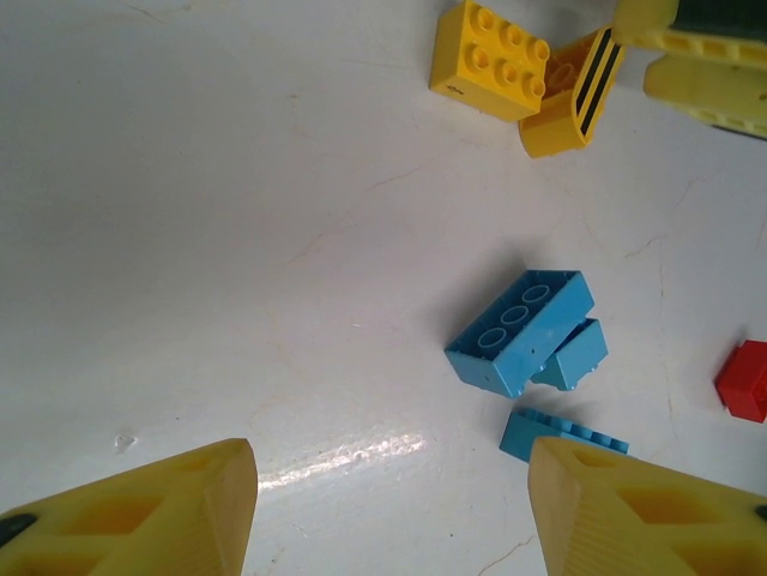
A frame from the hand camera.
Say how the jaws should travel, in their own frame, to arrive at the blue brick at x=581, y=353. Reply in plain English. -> Using the gripper's own axes, the move from the fingertips to the blue brick at x=581, y=353 is 86 millimetres right, 46 millimetres down and 108 millimetres forward.
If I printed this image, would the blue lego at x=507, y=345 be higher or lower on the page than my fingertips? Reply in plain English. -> The blue lego at x=507, y=345 is higher in the image.
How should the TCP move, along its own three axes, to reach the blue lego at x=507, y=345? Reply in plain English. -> Using the gripper's own axes, the move from the fingertips to the blue lego at x=507, y=345 is 47 millimetres right, 31 millimetres down and 92 millimetres forward.
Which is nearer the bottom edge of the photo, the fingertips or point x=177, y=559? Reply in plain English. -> Point x=177, y=559 is closer to the bottom edge than the fingertips.
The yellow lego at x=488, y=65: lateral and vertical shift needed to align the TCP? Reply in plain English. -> The alignment correction needed for the yellow lego at x=488, y=65 in the end effector's frame is 39 millimetres right and 71 millimetres up.
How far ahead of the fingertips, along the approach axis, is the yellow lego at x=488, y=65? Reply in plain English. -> Only counting the approach direction, the yellow lego at x=488, y=65 is forward of the fingertip plane by 138 millimetres.
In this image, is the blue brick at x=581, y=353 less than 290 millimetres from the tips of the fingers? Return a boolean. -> true
